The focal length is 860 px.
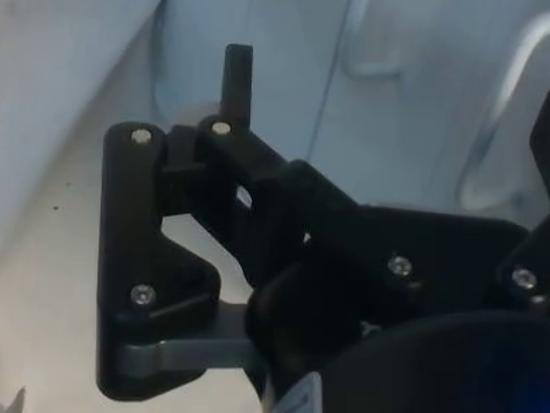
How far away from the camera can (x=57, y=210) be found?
571 mm

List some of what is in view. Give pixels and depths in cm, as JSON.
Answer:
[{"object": "top handle", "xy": [511, 85], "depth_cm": 25.6}]

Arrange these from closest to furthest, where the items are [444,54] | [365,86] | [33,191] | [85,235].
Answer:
[444,54]
[365,86]
[33,191]
[85,235]

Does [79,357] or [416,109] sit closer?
[416,109]

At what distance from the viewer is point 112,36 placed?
0.495m

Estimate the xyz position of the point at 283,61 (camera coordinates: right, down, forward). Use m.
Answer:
(0.004, -0.067, 0.398)

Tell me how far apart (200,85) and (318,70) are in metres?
0.130

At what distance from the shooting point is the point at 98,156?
560 mm

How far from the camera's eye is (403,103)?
322 millimetres

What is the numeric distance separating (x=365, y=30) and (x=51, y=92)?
0.778 feet

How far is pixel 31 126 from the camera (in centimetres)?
50.7

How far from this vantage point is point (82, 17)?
1.592ft

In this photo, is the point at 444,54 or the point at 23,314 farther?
the point at 23,314

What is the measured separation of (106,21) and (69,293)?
0.221m

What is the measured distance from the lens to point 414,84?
31.4cm

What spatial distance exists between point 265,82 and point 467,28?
0.493 ft

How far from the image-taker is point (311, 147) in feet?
1.276

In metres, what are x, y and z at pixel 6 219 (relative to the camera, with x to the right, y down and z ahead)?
(-0.167, 0.008, 0.539)
